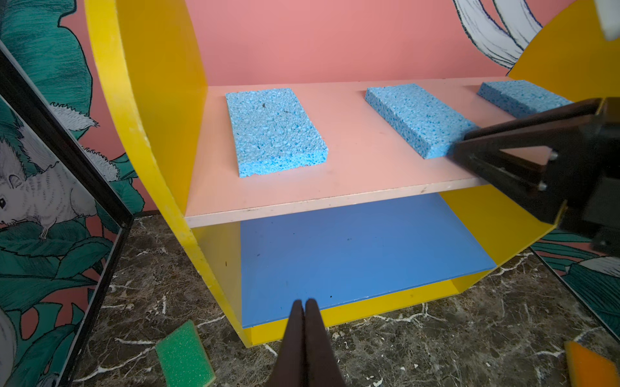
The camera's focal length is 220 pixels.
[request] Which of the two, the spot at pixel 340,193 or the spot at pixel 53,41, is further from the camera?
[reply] The spot at pixel 53,41.
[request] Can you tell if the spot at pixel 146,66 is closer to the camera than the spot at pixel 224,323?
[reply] Yes.
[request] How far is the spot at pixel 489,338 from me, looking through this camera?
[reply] 0.471 m.
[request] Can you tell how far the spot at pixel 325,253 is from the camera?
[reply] 0.429 m.
